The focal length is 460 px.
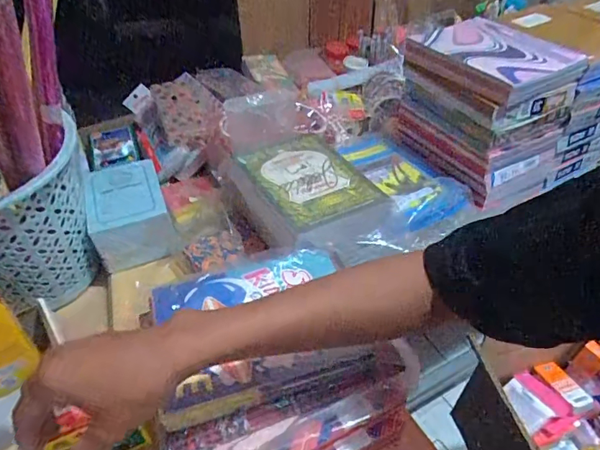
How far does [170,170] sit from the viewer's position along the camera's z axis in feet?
2.72

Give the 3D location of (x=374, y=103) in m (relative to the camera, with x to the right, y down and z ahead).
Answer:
(0.147, -0.240, 0.909)

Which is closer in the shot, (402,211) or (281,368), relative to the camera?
(281,368)

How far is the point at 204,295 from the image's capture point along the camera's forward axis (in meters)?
0.52

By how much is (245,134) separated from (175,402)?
0.47 meters

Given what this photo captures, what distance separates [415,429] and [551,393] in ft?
1.27

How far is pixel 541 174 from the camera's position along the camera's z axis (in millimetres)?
757

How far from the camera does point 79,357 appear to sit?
318 millimetres

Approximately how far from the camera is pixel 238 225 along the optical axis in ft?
2.37

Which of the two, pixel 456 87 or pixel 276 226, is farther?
pixel 456 87

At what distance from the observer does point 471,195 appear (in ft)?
2.30

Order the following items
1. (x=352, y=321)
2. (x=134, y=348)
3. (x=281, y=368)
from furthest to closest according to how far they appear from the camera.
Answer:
(x=281, y=368)
(x=352, y=321)
(x=134, y=348)

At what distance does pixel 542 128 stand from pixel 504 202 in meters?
0.12

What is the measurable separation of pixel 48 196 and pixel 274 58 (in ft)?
2.14

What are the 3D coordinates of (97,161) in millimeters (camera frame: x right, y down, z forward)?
(-375, -117, 867)

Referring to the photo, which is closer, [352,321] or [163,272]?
[352,321]

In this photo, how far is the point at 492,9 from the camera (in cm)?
113.1

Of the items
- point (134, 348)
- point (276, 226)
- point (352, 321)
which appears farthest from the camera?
point (276, 226)

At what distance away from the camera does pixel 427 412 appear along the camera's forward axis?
4.220 feet

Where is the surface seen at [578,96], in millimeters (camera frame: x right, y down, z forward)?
(426, -196, 693)

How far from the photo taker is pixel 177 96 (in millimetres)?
885

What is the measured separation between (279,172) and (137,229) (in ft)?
0.71

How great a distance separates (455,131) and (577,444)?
0.57 meters
